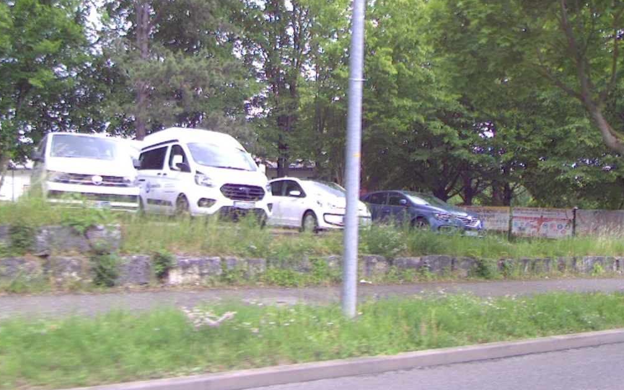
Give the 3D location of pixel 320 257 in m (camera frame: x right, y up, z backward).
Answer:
(0.14, -1.18, -11.97)

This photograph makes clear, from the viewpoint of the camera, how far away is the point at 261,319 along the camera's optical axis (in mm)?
6624

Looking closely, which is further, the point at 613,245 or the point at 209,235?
the point at 613,245

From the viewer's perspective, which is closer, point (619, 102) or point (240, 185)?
point (240, 185)

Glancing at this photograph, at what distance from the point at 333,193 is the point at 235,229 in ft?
10.9

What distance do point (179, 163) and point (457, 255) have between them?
665 cm

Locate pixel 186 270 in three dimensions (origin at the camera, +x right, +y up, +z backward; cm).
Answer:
(-220, -126, -1046)

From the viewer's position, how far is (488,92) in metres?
13.4

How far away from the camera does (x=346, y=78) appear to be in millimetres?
7994

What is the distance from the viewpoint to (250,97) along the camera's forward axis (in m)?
33.1

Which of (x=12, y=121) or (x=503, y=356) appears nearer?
(x=503, y=356)

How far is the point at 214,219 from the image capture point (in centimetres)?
1168

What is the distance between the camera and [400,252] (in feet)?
44.1

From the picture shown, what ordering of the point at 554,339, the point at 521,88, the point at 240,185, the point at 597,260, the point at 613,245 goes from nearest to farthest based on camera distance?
1. the point at 554,339
2. the point at 240,185
3. the point at 521,88
4. the point at 597,260
5. the point at 613,245

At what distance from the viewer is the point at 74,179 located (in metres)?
10.9

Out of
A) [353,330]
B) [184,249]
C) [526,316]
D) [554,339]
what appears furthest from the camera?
[184,249]

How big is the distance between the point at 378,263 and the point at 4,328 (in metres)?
8.56

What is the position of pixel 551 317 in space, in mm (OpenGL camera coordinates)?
(3363, -1678, -9116)

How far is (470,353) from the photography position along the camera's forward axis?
289 inches

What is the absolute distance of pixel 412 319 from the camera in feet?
26.3

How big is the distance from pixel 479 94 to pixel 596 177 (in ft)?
65.4

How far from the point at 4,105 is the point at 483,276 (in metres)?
19.3

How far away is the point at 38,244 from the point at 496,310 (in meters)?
6.86
